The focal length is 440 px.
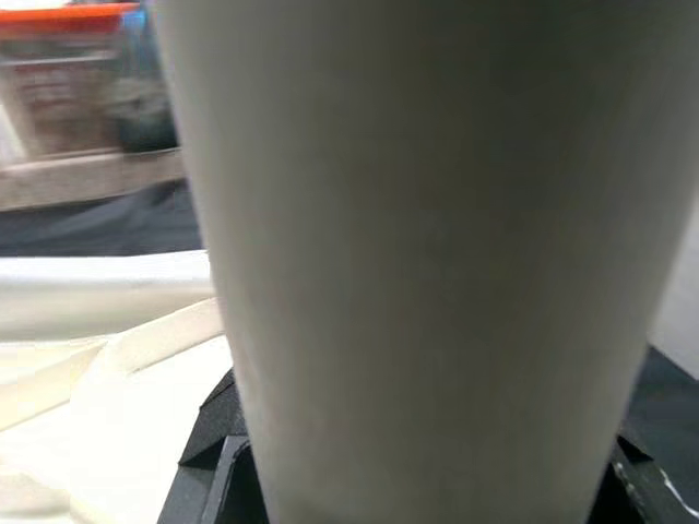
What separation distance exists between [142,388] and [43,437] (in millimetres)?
57

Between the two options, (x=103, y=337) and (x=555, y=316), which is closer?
(x=555, y=316)

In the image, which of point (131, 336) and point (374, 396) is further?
point (131, 336)

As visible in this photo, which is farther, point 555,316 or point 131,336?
point 131,336

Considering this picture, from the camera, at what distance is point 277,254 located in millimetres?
48

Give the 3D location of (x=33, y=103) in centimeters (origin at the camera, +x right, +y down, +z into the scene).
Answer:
(-64.5, -31.6, 89.4)

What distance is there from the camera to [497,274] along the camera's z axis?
44 millimetres

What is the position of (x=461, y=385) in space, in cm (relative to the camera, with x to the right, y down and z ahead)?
(1.2, 1.4, 5.0)

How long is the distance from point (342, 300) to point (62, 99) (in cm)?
108.9

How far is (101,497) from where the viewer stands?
21.9 centimetres

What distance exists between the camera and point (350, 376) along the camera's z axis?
0.167 ft

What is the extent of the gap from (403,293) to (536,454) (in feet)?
0.10

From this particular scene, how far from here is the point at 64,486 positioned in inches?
8.84

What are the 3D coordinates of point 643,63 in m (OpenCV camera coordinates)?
(0.025, -0.017, 0.039)

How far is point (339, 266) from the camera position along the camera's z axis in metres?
0.04

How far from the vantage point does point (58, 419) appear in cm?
26.6

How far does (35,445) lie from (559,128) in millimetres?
308

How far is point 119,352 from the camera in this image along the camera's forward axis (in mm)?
307

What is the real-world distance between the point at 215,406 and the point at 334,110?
56 millimetres

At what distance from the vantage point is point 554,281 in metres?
0.04

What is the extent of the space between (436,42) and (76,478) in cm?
27.7
